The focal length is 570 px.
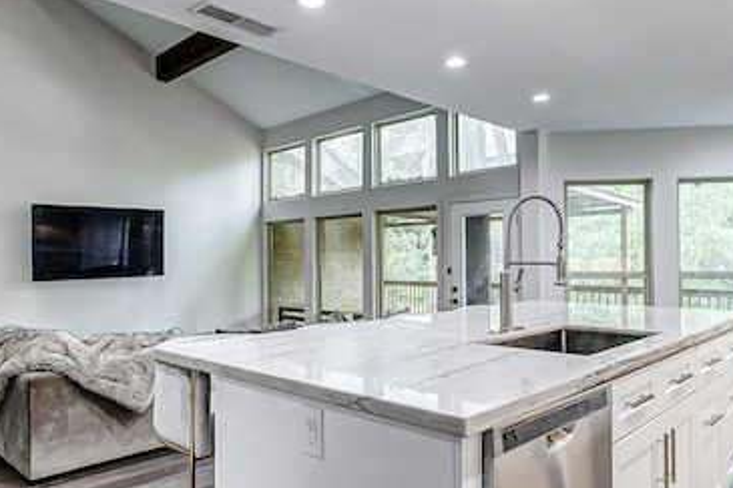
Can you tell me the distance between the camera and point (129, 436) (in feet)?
11.2

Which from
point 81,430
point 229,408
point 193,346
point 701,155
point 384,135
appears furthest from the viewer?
point 384,135

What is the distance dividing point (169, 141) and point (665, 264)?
601cm

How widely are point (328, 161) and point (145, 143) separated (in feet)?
7.74

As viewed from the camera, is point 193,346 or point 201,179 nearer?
point 193,346

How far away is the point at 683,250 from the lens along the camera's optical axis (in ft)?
19.0

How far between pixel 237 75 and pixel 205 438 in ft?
20.5

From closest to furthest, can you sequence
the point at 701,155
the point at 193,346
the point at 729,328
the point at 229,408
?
the point at 229,408
the point at 193,346
the point at 729,328
the point at 701,155

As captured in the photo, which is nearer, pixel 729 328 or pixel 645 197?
pixel 729 328

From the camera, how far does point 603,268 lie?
19.7ft

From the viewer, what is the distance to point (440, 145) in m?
6.60

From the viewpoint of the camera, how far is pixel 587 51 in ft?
11.9

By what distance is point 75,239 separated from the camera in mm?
6379

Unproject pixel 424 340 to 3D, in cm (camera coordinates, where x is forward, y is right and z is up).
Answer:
(205, 21, -35)

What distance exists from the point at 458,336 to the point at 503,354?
16.3 inches

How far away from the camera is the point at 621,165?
19.2 feet

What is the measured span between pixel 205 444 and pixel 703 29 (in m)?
3.42

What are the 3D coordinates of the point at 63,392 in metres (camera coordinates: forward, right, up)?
(3.15, -1.68, -0.83)

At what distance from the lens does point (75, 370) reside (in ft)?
10.4

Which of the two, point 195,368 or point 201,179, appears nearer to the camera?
point 195,368

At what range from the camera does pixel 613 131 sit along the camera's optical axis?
5.86 m

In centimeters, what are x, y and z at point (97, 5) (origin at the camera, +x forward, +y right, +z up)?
(660, -306, 271)

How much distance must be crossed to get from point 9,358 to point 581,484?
320 cm
